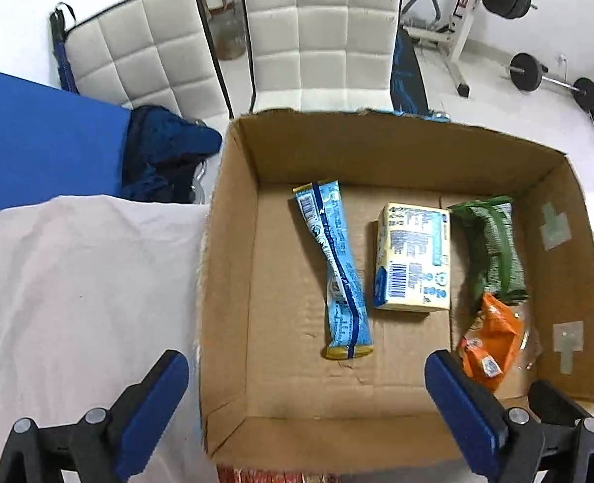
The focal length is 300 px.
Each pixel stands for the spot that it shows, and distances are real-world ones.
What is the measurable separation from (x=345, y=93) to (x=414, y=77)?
0.627 metres

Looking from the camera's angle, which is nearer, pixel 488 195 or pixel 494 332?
pixel 494 332

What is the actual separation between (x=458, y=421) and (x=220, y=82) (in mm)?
820

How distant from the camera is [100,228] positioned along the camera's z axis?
0.310 m

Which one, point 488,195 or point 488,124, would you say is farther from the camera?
point 488,124

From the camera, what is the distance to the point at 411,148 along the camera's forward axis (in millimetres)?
243

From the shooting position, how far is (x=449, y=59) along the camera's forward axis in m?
1.399

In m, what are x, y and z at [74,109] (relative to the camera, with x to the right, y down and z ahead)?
(-0.492, -0.305, 0.484)

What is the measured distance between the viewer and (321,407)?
0.237 m

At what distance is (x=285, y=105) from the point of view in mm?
767

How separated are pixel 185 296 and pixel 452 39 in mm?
1923

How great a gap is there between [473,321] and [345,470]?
19.5cm

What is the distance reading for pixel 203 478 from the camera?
0.700 feet

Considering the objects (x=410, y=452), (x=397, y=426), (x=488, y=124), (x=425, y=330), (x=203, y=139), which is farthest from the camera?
(x=488, y=124)

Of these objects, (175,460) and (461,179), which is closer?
(175,460)

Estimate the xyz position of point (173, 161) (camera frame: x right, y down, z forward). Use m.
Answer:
(-0.295, -0.196, 0.660)

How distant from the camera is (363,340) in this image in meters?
0.244

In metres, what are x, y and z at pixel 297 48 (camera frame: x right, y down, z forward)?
(-0.002, -0.508, 0.673)

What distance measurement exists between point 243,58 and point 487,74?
152.3 centimetres

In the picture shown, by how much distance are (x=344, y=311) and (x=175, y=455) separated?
0.222m

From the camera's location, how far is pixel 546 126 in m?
1.282

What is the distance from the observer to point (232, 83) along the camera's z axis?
4.483ft

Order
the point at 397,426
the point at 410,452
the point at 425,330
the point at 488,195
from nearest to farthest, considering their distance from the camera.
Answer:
1. the point at 410,452
2. the point at 397,426
3. the point at 425,330
4. the point at 488,195
